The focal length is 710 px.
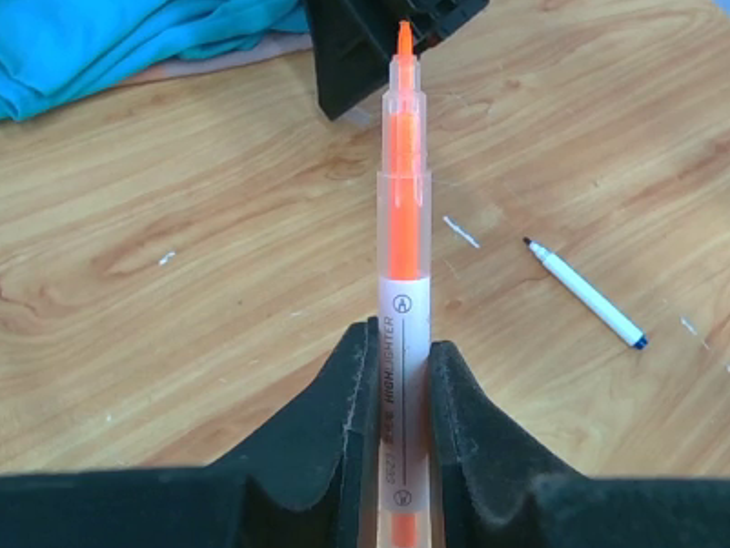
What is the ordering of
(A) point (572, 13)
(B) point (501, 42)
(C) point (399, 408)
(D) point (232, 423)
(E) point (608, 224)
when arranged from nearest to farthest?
1. (C) point (399, 408)
2. (D) point (232, 423)
3. (E) point (608, 224)
4. (B) point (501, 42)
5. (A) point (572, 13)

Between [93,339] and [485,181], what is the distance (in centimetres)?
23.0

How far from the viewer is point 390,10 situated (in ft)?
1.040

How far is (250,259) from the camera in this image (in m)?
0.352

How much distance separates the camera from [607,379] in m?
0.366

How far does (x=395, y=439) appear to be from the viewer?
13.4cm

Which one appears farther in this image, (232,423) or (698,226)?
(698,226)

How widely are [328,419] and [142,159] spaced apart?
0.981 ft

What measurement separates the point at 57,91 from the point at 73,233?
7.3 cm

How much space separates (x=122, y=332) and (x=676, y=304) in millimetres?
300

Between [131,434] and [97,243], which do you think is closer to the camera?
[131,434]

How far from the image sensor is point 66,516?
3.5cm

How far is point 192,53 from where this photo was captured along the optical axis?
0.390 metres

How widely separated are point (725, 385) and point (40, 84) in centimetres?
38.7

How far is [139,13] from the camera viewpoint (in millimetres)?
369

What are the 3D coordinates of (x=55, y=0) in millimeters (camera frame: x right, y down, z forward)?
(-156, -138, 365)

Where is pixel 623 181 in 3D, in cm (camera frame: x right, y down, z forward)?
(16.7, -6.0, 44.8)

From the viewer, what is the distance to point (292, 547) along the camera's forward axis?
5.5 centimetres

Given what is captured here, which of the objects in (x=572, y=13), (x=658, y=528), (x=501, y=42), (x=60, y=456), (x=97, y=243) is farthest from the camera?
(x=572, y=13)

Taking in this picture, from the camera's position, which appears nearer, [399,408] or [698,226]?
[399,408]

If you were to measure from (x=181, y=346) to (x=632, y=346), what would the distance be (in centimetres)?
23.3

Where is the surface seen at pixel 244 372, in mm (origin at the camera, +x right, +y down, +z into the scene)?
(-53, 44, 323)

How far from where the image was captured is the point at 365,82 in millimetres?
354
